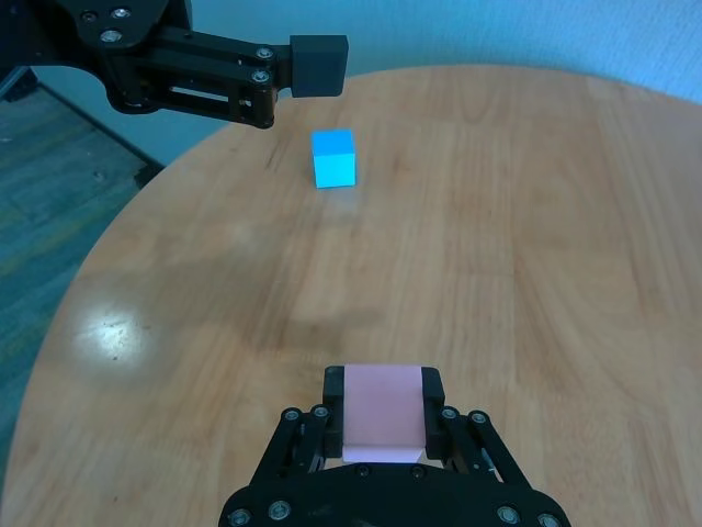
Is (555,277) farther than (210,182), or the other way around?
(210,182)

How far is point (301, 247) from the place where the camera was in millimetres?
299

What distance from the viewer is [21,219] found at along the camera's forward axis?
136.3 cm

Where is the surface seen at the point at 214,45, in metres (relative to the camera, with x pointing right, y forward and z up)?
(-0.041, 0.128, 0.066)

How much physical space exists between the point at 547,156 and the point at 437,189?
4.05 inches

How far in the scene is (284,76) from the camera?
13.8 cm

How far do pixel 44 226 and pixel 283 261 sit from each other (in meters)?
1.398

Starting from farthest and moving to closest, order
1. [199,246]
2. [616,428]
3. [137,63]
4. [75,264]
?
[75,264] > [199,246] > [616,428] > [137,63]

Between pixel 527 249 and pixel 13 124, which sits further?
pixel 13 124

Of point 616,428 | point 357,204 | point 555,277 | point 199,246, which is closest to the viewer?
point 616,428

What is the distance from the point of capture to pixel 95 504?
0.202 m

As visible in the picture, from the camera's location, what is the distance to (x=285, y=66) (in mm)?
135

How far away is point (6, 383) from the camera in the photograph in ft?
3.357

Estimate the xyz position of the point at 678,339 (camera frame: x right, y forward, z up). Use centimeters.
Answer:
(19.0, 24.9, -4.3)

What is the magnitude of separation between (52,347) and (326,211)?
0.634 feet

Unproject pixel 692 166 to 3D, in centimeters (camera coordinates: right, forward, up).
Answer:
(27.3, 34.2, 7.9)

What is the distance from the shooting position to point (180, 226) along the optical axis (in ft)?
1.027

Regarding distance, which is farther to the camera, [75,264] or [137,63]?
[75,264]

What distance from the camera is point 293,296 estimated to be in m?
0.273

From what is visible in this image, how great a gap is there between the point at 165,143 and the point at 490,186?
1172 millimetres

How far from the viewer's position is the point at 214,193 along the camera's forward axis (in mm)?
334

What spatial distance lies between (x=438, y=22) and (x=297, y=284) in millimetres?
408
